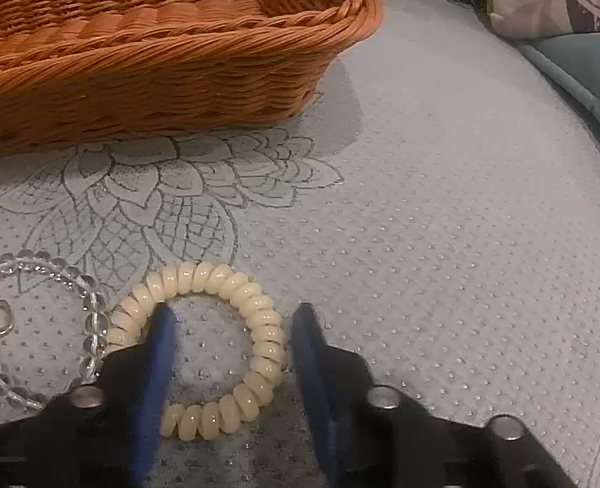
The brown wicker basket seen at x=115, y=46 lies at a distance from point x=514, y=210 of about 7.0 inches.
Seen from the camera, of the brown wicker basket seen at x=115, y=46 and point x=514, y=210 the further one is point x=514, y=210.
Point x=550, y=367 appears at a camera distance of 5.3 inches.
